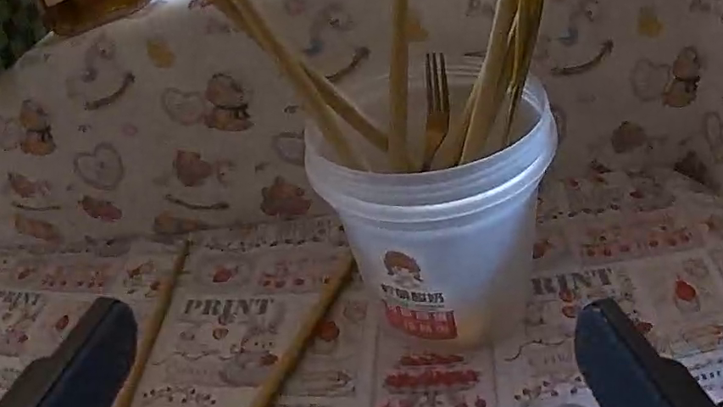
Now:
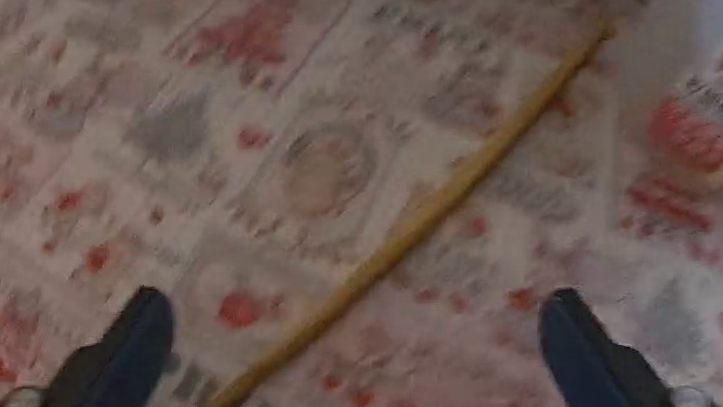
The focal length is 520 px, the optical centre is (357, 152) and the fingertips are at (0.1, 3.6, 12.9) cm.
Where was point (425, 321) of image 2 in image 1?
out of view
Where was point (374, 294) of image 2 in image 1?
out of view
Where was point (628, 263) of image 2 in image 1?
out of view
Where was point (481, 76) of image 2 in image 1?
[262, 334]
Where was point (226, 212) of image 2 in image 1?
out of view
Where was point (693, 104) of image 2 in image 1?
[398, 301]
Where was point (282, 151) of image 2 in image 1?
out of view
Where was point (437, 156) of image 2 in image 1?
out of view
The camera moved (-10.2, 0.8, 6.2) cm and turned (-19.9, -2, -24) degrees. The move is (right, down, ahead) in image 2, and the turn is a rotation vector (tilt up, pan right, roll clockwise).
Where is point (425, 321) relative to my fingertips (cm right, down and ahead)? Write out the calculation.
In image 1: out of view, so can't triangulate
Depth by eye ≈ 13.3 cm
Right of the camera ≈ 1.8 cm
Down from the camera ≈ 4.5 cm
From the fingertips = (right, down, depth) - fingertips = (1.8, 4.5, 13.3) - (0.1, 3.6, 12.9) = (1.7, 0.9, 0.4) cm
Would closing now pinch that exact spot? yes
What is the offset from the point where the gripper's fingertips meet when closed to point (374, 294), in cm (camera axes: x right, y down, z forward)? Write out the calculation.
In image 1: out of view, so can't triangulate
Depth by eye ≈ 13.8 cm
Right of the camera = (x - centre x) · depth / focal length = (374 - 357) · 13.8 / 520 = 0.5 cm
Down from the camera = (y - centre y) · depth / focal length = (294 - 152) · 13.8 / 520 = 3.8 cm
From the fingertips = (right, down, depth) - fingertips = (0.5, 3.8, 13.8) - (0.1, 3.6, 12.9) = (0.4, 0.2, 0.9) cm
Would closing now pinch that exact spot? maybe
